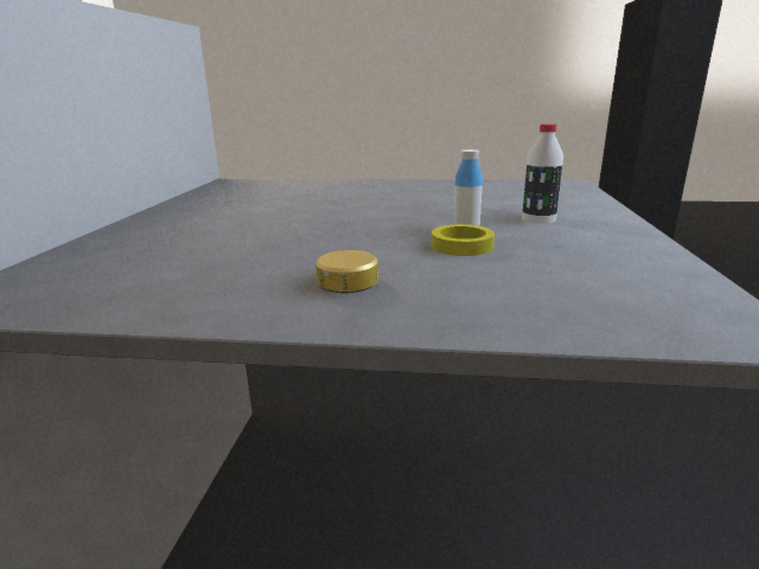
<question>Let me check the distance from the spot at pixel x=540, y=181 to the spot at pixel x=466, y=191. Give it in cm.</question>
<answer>Approx. 16.6 cm.</answer>
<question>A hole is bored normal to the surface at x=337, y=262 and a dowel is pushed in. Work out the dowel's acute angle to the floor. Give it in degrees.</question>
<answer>Approx. 89 deg.</answer>
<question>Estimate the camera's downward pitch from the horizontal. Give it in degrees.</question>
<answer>Approx. 22 deg.</answer>
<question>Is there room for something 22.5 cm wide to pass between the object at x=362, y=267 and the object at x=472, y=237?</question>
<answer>No.</answer>
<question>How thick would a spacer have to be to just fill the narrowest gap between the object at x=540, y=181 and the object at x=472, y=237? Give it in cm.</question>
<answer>Approx. 16.0 cm.</answer>
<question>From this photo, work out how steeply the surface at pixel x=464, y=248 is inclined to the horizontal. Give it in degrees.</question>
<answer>Approx. 89 deg.</answer>
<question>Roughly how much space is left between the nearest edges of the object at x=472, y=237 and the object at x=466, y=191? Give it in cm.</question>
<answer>Approx. 1.6 cm.</answer>
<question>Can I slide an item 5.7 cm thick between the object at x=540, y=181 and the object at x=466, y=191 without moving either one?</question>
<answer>Yes.</answer>
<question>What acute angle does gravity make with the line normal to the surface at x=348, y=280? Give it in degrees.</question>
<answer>Approx. 90 deg.</answer>
